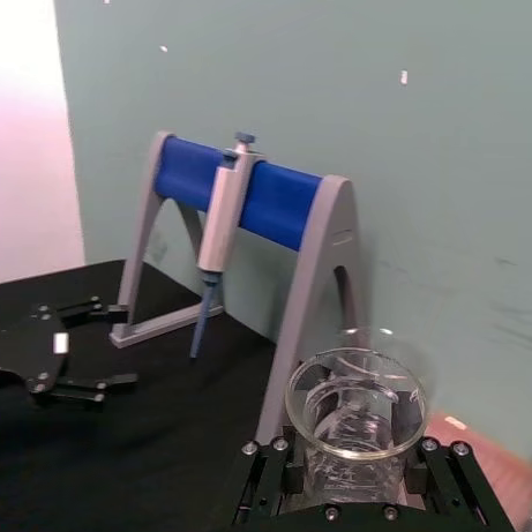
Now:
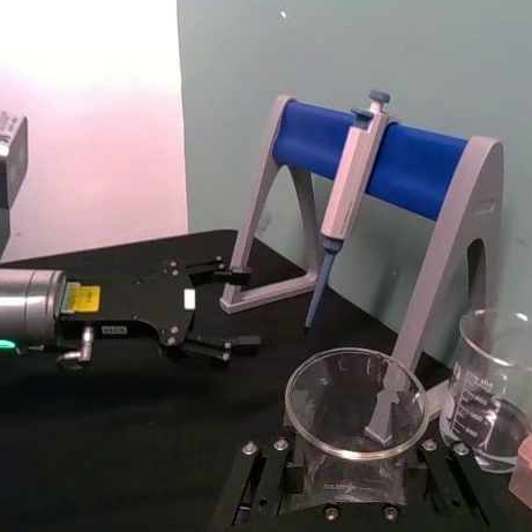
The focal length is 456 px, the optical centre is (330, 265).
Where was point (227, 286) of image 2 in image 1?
[112, 323]
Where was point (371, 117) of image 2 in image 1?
[236, 157]
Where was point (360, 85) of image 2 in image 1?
[234, 122]
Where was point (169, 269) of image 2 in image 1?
[38, 314]
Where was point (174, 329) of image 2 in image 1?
[43, 375]
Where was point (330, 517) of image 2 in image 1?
on the gripper
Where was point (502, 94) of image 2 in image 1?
[358, 132]
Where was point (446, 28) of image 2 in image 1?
[308, 72]
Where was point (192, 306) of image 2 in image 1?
[64, 350]
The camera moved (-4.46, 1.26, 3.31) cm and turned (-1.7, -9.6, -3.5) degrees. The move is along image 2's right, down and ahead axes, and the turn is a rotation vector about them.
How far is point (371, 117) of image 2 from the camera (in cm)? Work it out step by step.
Match in image 1: (236, 157)
Lens distortion: small
Without the rotation = (236, 157) rotated by (1.7, 9.6, 3.5) degrees = (320, 142)
Disparity in x = 320 - 371 = -51 px
Pixels from centre = 320 - 330 = -10 px
Depth = (focal length * move right - pixels from centre * move ahead) / disparity = (456 * (-4.46) - (-10) * 3.31) / (-51) = (-2033.76 - (-33.1)) / (-51) = -2000.66 / (-51) = 39.2 cm
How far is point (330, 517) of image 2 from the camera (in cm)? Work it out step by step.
Match in image 1: it moves with the camera, so can't triangulate
Estimated depth: about 11.2 cm
